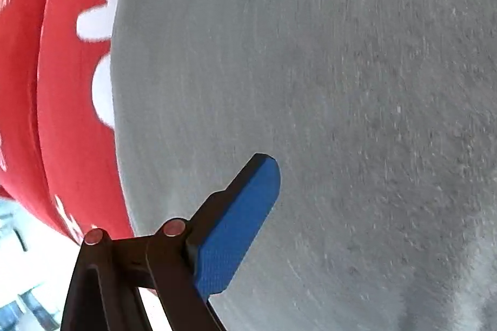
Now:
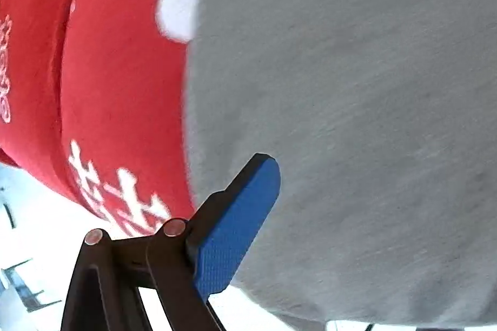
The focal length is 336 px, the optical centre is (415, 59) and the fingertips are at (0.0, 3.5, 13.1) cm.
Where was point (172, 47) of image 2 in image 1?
[106, 131]
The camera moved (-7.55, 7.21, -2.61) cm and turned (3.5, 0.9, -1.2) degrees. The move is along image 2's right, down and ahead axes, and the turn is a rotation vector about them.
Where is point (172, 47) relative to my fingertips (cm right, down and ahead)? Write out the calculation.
Match in image 1: (106, 131)
Lens distortion: too large to triangulate
Depth by eye ≈ 19.2 cm
Right of the camera ≈ -17.3 cm
Down from the camera ≈ -0.8 cm
Offset = (right, down, depth) - fingertips = (-17.3, -0.8, 19.2) - (0.0, 3.5, 13.1) = (-17.3, -4.3, 6.1) cm
Between the fingers? no
